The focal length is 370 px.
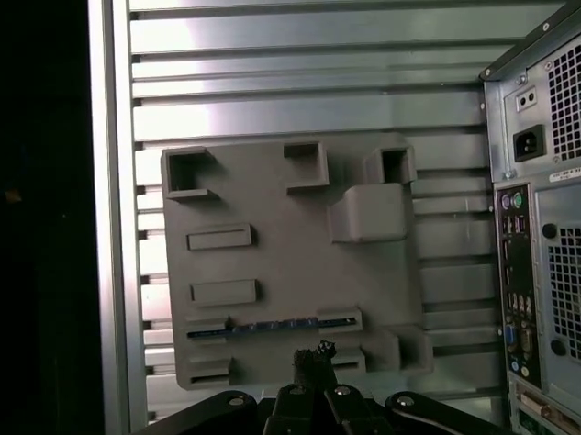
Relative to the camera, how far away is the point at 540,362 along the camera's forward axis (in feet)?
0.878

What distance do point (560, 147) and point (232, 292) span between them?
26.9 cm

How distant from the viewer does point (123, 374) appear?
0.314 metres

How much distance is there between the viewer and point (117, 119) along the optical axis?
325 millimetres

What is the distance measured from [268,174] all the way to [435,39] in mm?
199

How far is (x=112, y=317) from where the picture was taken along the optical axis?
31.5cm

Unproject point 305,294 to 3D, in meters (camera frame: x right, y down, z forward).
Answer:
(0.013, 0.066, 0.313)

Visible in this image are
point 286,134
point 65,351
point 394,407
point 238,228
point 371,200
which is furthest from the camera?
point 65,351

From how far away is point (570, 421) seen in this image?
0.801 feet

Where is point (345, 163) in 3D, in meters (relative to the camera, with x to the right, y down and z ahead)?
(0.048, -0.047, 0.320)

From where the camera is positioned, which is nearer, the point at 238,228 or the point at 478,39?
the point at 238,228

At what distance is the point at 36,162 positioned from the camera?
1.101 metres

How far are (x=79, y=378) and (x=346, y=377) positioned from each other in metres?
1.072

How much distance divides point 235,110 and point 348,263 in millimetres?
168

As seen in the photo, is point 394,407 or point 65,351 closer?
point 394,407

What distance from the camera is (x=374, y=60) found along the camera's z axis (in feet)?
1.089

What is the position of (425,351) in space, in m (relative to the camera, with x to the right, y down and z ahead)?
(0.104, 0.104, 0.277)

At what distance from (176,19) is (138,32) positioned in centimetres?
3.7

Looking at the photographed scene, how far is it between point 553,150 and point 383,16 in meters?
0.186

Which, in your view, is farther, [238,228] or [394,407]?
[238,228]

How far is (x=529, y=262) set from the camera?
0.276 m

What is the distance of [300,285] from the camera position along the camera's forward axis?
0.314m

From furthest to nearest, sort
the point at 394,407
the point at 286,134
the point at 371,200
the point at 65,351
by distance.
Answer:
the point at 65,351, the point at 286,134, the point at 371,200, the point at 394,407
